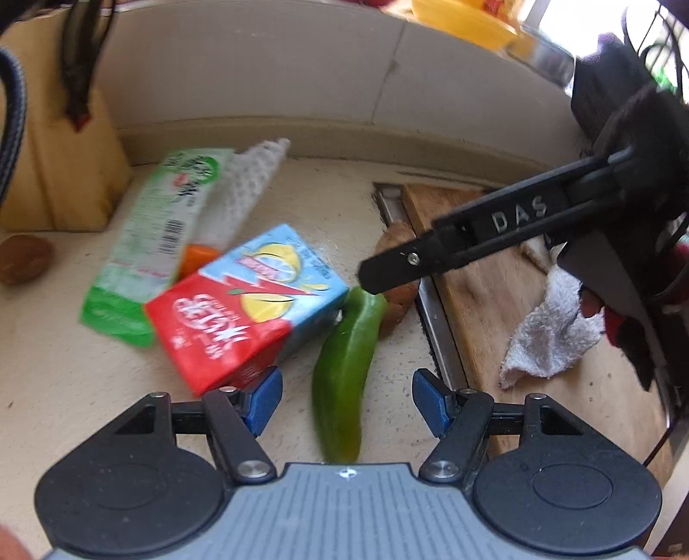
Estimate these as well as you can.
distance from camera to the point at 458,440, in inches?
3
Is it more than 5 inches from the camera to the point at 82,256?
yes
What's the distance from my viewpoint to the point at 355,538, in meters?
0.04
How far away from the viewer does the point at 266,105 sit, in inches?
10
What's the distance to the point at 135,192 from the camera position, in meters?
0.24
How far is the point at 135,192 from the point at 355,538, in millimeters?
313
